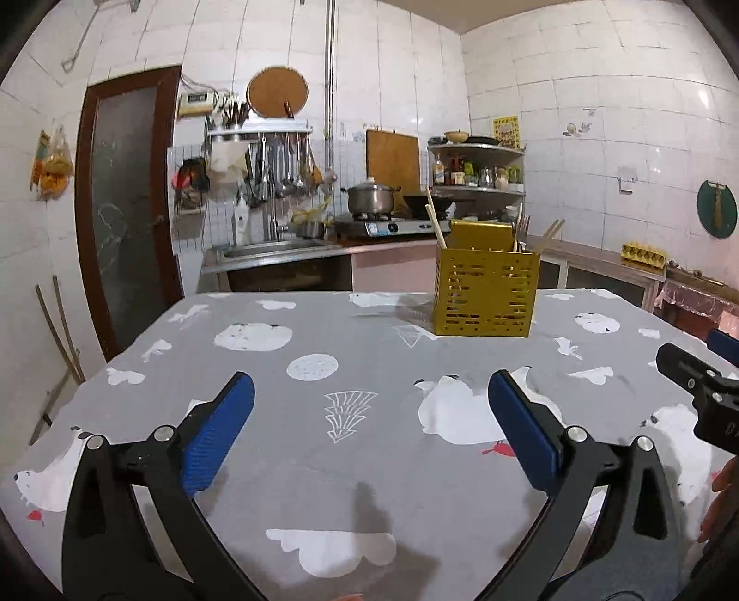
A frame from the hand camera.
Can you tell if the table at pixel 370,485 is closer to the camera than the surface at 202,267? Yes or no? Yes.
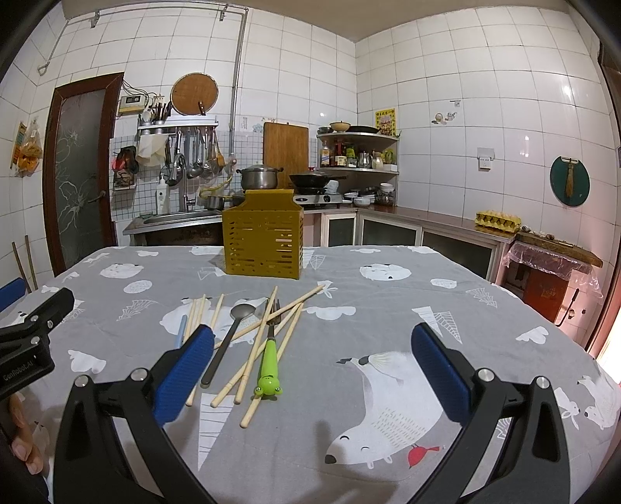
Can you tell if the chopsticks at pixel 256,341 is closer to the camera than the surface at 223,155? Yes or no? Yes.
